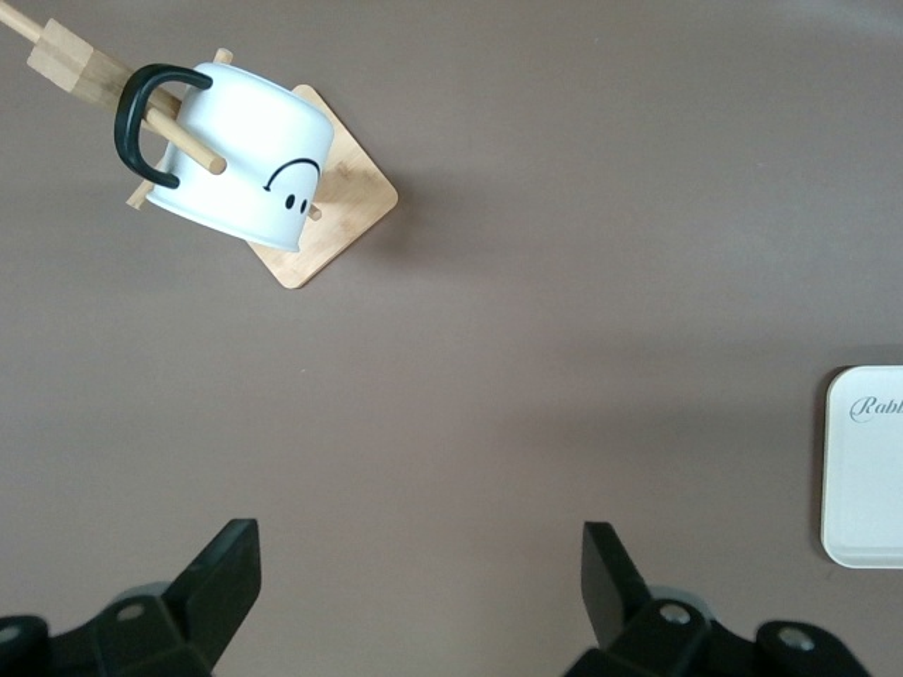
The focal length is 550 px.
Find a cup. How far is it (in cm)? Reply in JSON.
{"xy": [274, 140], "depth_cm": 30.1}
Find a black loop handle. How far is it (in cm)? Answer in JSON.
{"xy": [151, 76], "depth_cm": 27.4}
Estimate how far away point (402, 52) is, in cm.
57.2
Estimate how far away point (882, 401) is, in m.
0.576
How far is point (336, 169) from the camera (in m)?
0.575
